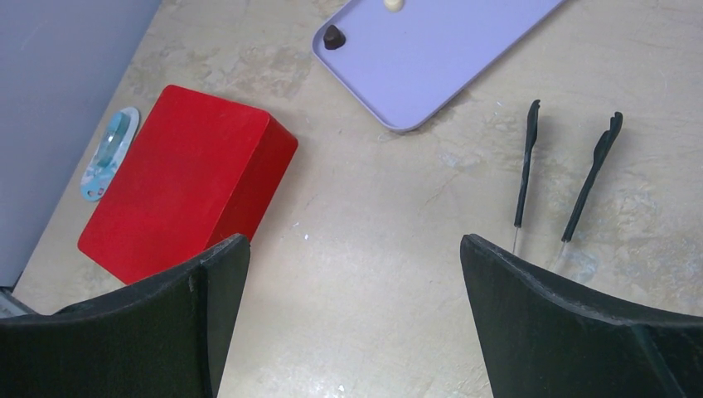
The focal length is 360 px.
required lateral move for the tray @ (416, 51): Right
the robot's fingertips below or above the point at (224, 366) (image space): Above
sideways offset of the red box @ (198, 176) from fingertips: 185 millimeters to the left
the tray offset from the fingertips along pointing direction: 342 millimeters
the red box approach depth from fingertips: 207 millimeters
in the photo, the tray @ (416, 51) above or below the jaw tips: Above
